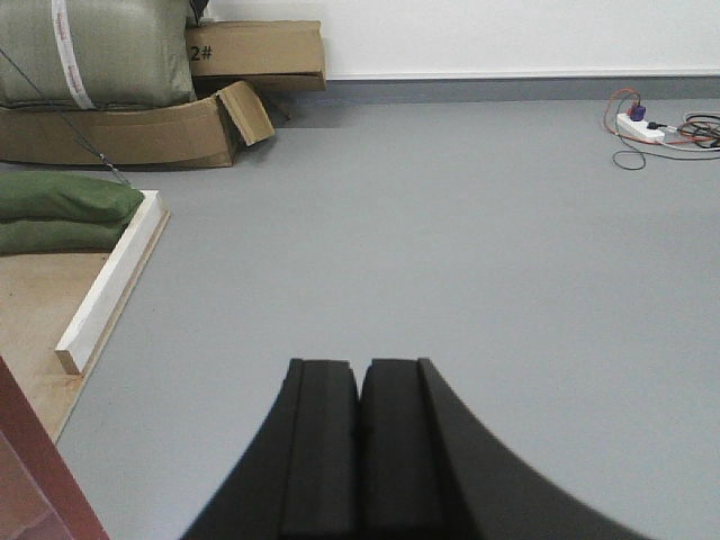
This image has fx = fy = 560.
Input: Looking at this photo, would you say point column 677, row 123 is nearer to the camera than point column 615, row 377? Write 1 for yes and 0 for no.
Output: 0
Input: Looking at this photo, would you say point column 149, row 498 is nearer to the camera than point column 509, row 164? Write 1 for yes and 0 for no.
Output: 1
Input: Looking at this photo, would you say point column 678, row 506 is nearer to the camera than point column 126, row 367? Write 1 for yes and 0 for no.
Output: 1
